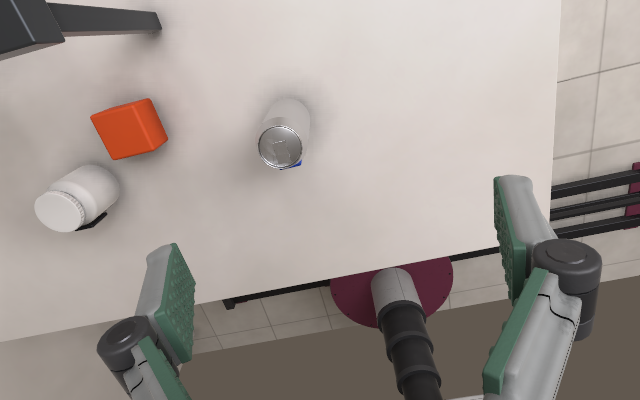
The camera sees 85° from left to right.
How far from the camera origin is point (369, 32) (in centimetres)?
42.9

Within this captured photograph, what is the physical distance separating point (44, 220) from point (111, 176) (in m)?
0.098

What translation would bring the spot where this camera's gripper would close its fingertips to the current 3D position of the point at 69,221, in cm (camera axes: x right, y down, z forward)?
(-32.2, 1.2, 28.5)

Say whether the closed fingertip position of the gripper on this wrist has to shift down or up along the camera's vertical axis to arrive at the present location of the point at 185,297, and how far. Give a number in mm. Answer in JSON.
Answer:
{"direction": "down", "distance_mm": 25}

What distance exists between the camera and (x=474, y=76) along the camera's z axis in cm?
45.1

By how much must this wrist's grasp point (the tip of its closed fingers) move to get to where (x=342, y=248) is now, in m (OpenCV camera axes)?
(0.031, 0.064, 0.411)

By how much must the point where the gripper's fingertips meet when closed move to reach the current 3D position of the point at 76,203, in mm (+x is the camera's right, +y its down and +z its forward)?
(-308, -11, 277)

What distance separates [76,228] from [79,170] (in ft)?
0.280

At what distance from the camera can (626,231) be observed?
1.547 metres

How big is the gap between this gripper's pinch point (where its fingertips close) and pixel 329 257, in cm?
42.6

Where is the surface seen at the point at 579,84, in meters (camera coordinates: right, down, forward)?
(0.941, -0.419, 1.272)

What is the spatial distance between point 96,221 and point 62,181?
0.067m

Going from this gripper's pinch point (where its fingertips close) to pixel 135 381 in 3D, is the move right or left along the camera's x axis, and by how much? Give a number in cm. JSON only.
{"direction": "left", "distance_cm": 5.9}

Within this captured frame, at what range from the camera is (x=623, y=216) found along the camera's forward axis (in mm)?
1503

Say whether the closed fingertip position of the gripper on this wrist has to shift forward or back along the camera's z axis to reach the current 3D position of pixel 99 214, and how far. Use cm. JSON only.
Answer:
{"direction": "forward", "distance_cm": 32.4}

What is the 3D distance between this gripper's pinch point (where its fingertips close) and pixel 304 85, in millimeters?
342

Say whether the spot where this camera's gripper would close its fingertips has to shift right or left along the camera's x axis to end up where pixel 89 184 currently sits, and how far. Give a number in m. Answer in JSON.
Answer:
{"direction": "left", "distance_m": 0.309}

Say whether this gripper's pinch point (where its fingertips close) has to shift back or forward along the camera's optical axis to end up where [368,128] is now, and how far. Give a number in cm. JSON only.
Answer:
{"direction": "forward", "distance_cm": 32.4}

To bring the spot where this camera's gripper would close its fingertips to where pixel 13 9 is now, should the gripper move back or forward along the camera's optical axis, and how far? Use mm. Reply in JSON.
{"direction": "forward", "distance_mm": 49}

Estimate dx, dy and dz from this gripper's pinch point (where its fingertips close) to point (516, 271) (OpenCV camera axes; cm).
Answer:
(5.4, 0.7, -5.0)
